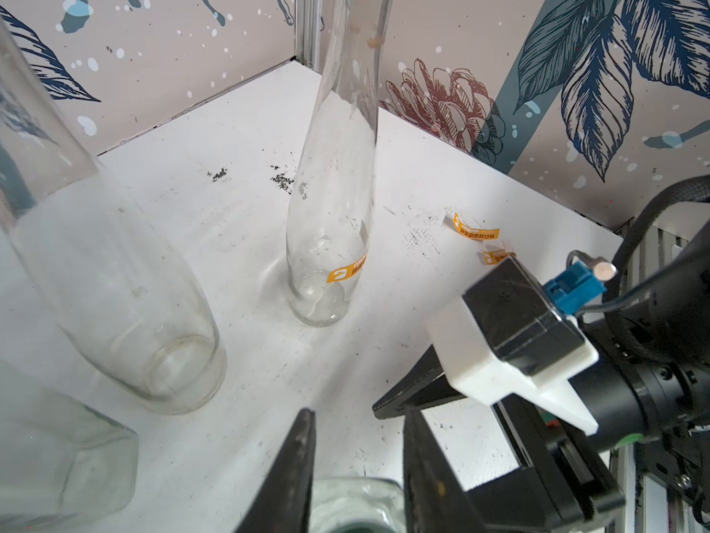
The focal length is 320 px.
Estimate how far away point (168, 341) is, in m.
0.19
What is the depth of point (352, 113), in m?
0.19
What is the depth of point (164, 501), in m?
0.25
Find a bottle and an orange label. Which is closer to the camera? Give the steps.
Bottle: pixel (329, 213), depth ≈ 23.3 cm
Orange label: pixel (339, 275), depth ≈ 27.5 cm
Comparison: 23.3 < 27.5
Closer: bottle
